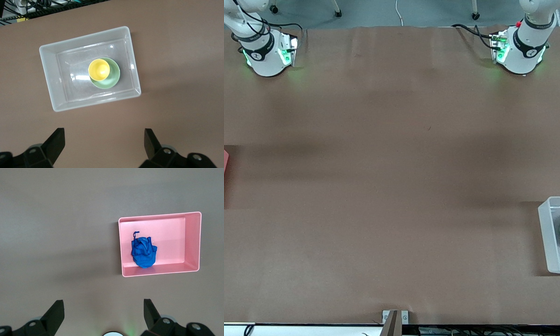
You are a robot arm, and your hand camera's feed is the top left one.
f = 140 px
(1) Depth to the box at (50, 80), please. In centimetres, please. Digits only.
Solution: 49.5
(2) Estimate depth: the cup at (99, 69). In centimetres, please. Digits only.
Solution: 49.7
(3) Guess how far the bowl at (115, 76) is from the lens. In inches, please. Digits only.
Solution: 20.8
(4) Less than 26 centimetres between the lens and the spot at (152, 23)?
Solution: no
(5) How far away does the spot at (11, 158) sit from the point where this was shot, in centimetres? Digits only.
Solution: 10.0
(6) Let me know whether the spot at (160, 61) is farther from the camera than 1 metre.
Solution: no
